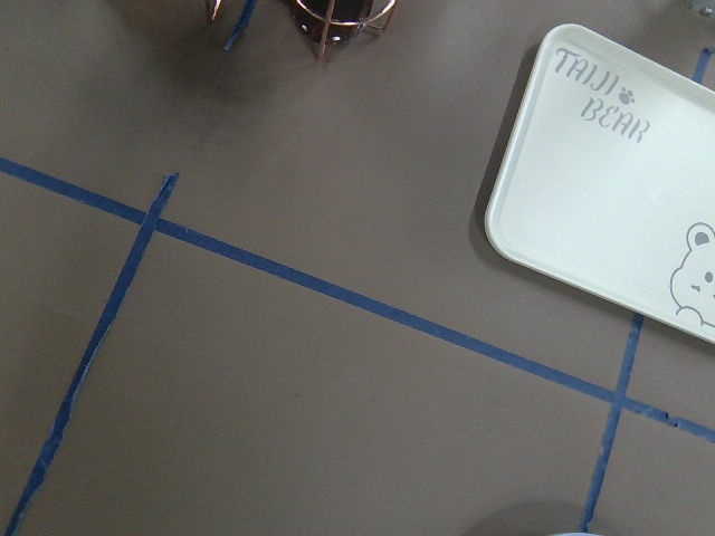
**Question:** Camera distance of the spot at (517,474) (centimeters)? Tell me briefly.
**Answer:** About 41.0 centimetres.

**Question:** What is the depth value of the spot at (332,247) (centimeters)? Tell me briefly.
**Answer:** Somewhere near 40.5 centimetres.

**Question:** How far away does the spot at (313,214) sit from the point where this was shot (centimeters)? Tell me briefly.
**Answer:** Somewhere near 40.5 centimetres.

**Question:** Find the distance between the spot at (332,247) and the spot at (313,214). In centimeters, please. Answer in a sentence.
**Answer:** I'd say 2.9 centimetres.

**Question:** Could you work out the distance between the spot at (546,80) and the spot at (152,466) (centimeters)? Tell me briefly.
**Answer:** Roughly 44.2 centimetres.

**Question:** Which one is more in the foreground, the spot at (546,80) or the spot at (152,466)? Answer in a sentence.
**Answer:** The spot at (152,466) is closest.

